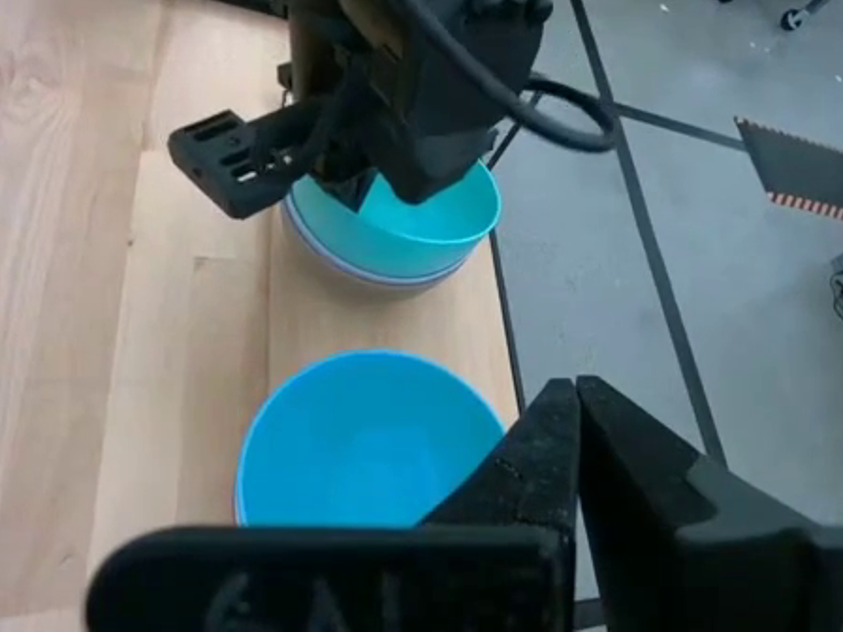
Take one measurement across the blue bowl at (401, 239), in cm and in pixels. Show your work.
Physical size ~ 12.5 cm
Edge pixels: (314, 235), (497, 215)
Size in the image = sqrt((497 - 314)**2 + (235 - 215)**2) = 184 px
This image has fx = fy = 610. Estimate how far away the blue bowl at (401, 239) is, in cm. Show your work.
Distance = focal length * physical size / size in the image = 610 * 12.5 / 184 = 41.4 cm
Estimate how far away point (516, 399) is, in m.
0.518
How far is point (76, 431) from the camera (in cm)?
40.0
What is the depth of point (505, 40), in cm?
23.9
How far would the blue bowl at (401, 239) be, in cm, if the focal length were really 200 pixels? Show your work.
Distance = focal length * physical size / size in the image = 200 * 12.5 / 184 = 13.6 cm
